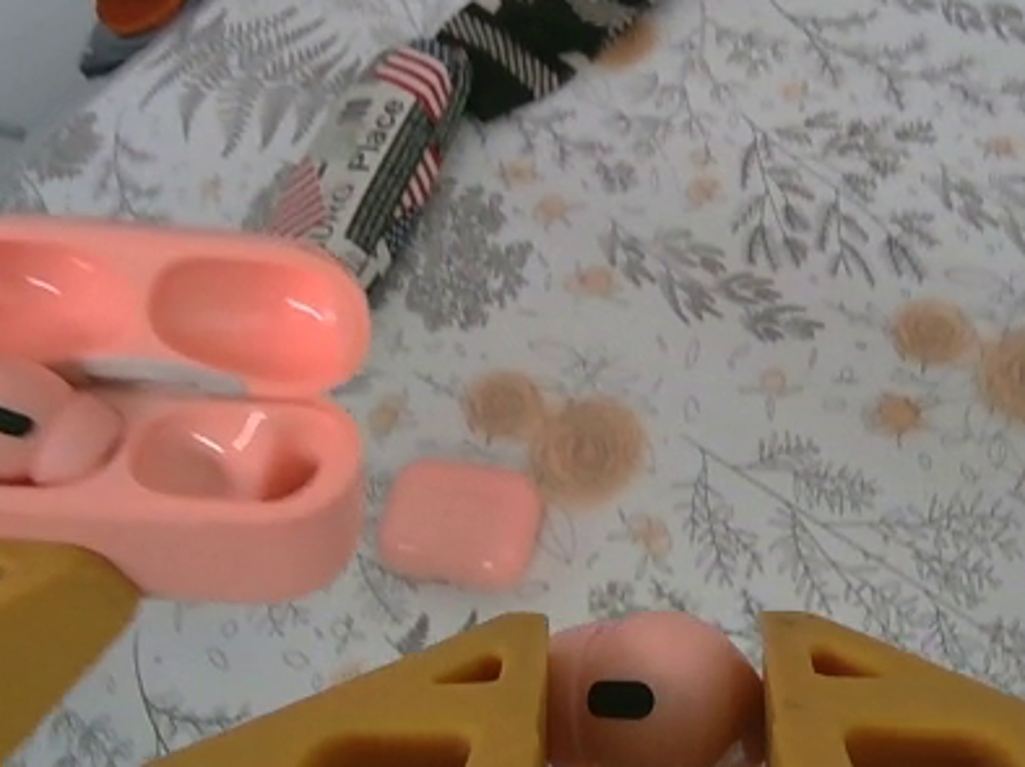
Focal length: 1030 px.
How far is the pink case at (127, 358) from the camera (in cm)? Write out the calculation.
True span ≈ 4.5 cm
Edges: (111, 561), (139, 227)
Span in pixels = √((139 - 111)² + (561 - 227)²) = 335 px
Distance = focal length × true span / span in pixels = 1030 × 4.5 / 335 = 13.8 cm
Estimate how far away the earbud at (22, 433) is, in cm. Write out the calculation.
True span ≈ 1.5 cm
Edges: (19, 478), (27, 361)
Span in pixels = √((27 - 19)² + (478 - 361)²) = 117 px
Distance = focal length × true span / span in pixels = 1030 × 1.5 / 117 = 13.2 cm
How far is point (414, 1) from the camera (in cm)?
56.0
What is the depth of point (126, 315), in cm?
13.7
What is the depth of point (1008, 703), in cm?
7.4
